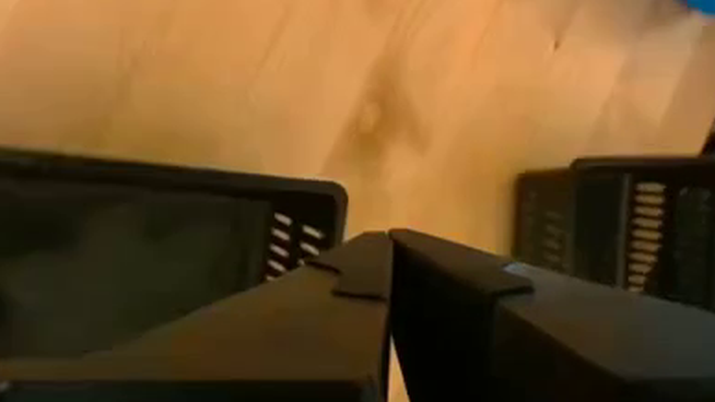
How far away from the viewer does point <179, 61> sit?
9 inches.
the black basket at pixel <80, 253> further than 5 inches from cam
True or false?
True.
Give me the range from the camera to point <198, 144>.
10 inches.
Is it point <336, 137> or point <518, 28> that's farther from the camera?
Point <518, 28>.
How far is point <656, 133> from me, looking through this camera?
16 inches.
Does point <48, 98> fall at a range of less than 20 inches from the camera? True or false?
True.
